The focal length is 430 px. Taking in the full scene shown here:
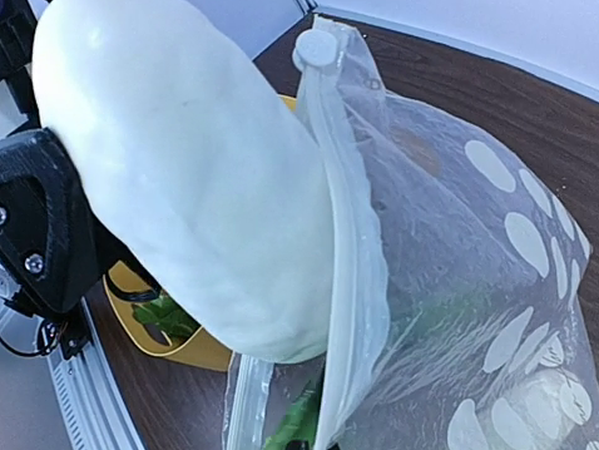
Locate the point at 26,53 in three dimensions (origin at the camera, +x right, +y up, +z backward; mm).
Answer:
(-113, 71, -142)

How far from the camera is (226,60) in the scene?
9.7cm

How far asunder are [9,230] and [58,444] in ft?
1.95

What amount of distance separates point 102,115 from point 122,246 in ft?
0.26

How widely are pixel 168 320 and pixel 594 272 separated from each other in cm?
45.9

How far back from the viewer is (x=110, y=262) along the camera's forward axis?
150 millimetres

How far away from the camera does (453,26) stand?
577 millimetres

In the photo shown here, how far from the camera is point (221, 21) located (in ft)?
2.58

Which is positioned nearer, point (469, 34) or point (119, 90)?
point (119, 90)

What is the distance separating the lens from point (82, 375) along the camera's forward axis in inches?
22.60

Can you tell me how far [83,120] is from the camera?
0.09 metres

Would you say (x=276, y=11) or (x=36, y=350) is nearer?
(x=36, y=350)

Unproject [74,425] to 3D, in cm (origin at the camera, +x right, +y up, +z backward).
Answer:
(-34.0, -29.8, -52.9)

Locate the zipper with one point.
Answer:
(352, 260)

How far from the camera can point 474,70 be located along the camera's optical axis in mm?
537

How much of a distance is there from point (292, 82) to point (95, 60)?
2.175 feet

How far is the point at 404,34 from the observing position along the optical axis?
64.7cm

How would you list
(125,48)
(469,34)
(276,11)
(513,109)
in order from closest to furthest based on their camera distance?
(125,48) → (513,109) → (469,34) → (276,11)
